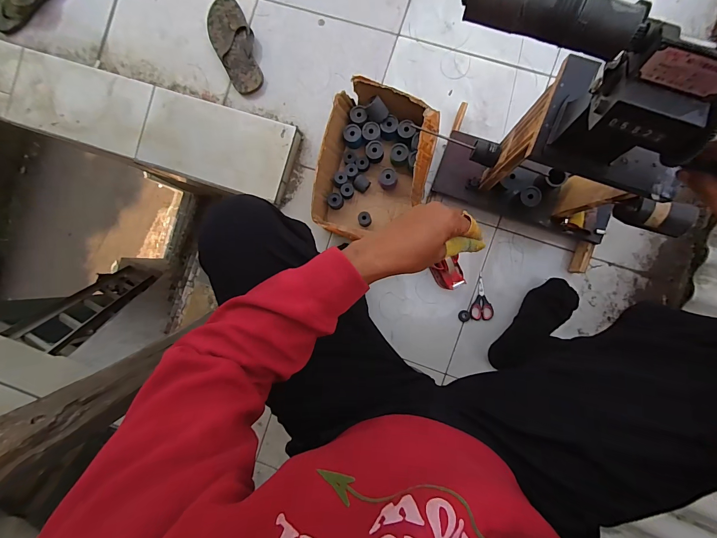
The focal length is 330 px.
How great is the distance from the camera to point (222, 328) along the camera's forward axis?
1.213 feet

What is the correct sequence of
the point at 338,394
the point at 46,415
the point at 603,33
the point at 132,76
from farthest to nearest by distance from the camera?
the point at 132,76, the point at 46,415, the point at 338,394, the point at 603,33

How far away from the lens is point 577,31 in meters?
0.295

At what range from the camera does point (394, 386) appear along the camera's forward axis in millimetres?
529

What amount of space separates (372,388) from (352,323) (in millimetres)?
107

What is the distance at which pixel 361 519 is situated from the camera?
0.260 meters

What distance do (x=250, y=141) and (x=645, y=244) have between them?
1021 mm

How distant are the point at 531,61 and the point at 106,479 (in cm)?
109.0

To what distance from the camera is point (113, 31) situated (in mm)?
951

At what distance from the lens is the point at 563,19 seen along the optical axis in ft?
0.964

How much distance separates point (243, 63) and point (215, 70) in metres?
0.088

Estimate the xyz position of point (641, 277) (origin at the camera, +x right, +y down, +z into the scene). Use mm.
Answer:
(699, 20, 809)

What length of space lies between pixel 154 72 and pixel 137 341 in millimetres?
1087

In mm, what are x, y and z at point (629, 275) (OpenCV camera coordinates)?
(671, 16, 812)

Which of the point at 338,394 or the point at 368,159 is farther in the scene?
the point at 368,159

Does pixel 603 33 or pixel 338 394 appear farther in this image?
pixel 338 394

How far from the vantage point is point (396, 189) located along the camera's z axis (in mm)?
850

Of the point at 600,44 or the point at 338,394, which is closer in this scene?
the point at 600,44

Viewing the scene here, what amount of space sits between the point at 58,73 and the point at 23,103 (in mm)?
131

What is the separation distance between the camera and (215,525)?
0.640 ft

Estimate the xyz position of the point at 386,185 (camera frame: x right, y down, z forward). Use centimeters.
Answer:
(7.1, -21.0, 82.5)

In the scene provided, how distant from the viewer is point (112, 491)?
0.214 metres

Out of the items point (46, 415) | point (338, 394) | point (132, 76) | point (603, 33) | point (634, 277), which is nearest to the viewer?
point (603, 33)
